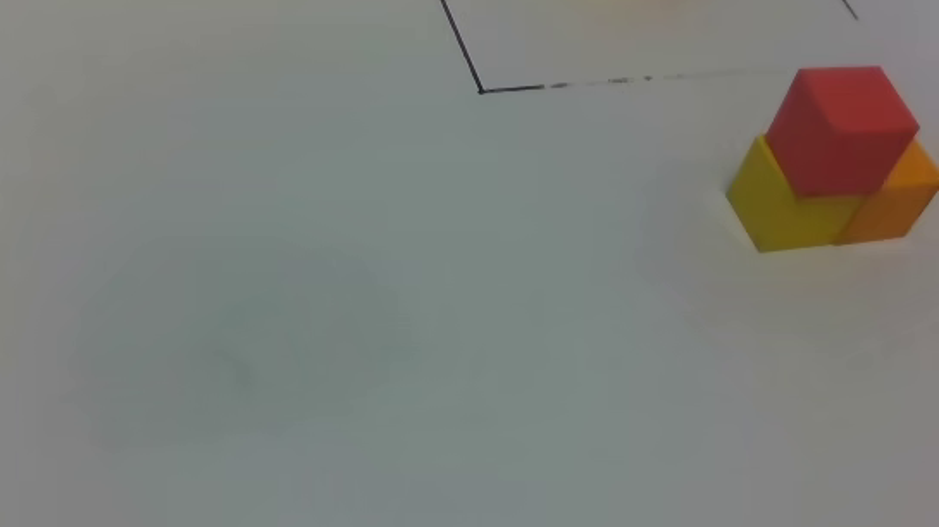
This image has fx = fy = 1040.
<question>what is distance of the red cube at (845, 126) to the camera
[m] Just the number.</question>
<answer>0.429</answer>
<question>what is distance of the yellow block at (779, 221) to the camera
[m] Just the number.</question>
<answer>0.474</answer>
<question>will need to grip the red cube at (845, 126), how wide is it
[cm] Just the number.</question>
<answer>6.2</answer>
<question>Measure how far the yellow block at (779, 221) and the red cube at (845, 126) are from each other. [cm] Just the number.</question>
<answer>5.7</answer>
